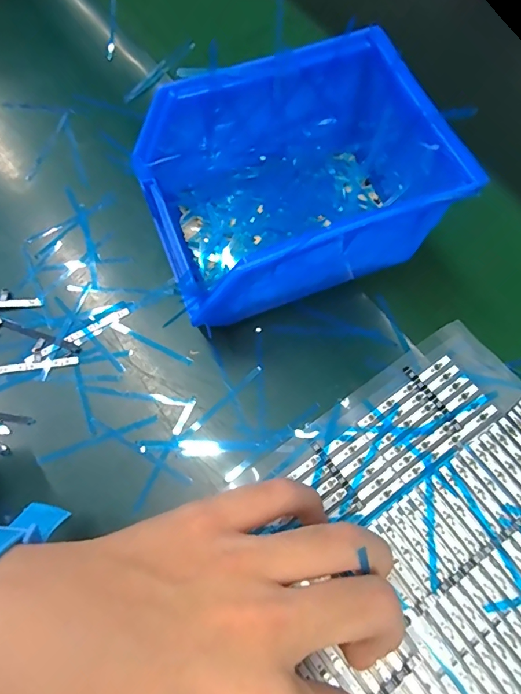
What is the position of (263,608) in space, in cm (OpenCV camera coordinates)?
(0.1, 8.5, 14.2)

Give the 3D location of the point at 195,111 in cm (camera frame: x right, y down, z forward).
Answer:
(-3.2, -11.8, 22.0)

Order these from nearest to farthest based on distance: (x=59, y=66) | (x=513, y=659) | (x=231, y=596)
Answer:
(x=231, y=596), (x=513, y=659), (x=59, y=66)

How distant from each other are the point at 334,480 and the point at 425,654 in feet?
0.260

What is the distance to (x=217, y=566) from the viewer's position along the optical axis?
0.491 ft

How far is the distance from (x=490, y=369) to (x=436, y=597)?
0.118 meters

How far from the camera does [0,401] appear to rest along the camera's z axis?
23.0 centimetres

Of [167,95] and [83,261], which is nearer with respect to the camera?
[167,95]

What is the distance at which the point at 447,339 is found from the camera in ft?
0.794

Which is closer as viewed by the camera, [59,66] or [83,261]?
[83,261]

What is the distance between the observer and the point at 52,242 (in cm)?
26.3

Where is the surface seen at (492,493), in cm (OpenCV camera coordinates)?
(11.1, 7.0, 20.9)

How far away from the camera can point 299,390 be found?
0.232 m

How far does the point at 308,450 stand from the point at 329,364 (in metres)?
0.048

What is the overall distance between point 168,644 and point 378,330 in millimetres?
177

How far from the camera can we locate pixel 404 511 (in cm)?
20.9

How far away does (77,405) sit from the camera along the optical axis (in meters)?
0.229

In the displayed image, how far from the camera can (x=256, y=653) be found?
0.133 meters

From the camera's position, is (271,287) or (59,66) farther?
(59,66)

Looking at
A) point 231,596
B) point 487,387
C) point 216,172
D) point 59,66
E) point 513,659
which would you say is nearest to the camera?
point 231,596

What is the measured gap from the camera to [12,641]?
12.2cm

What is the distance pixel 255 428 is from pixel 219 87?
17.0 cm

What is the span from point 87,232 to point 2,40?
0.651 feet
